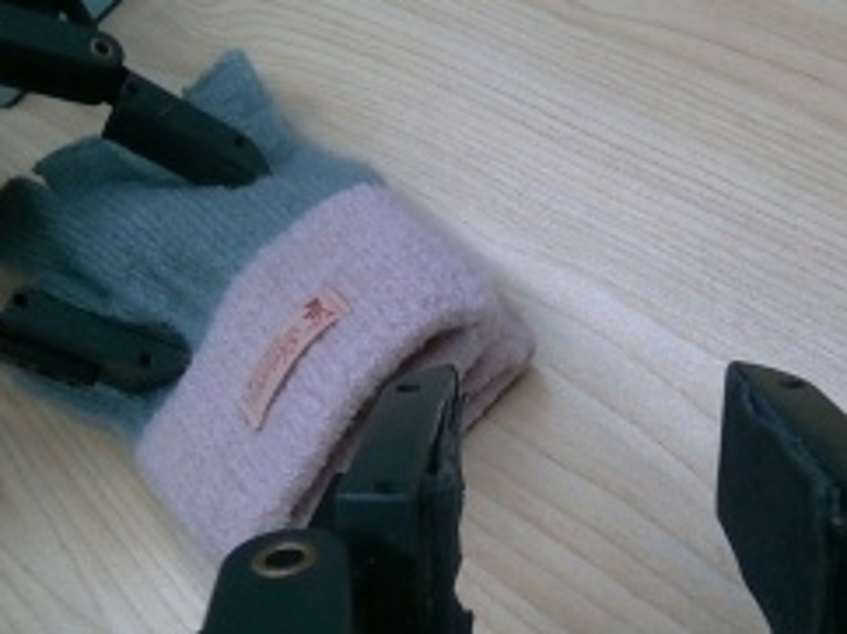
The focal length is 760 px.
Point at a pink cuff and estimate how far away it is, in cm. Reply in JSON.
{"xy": [362, 302], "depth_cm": 15.6}
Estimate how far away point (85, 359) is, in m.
0.176
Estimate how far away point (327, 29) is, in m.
0.256
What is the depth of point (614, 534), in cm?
16.7
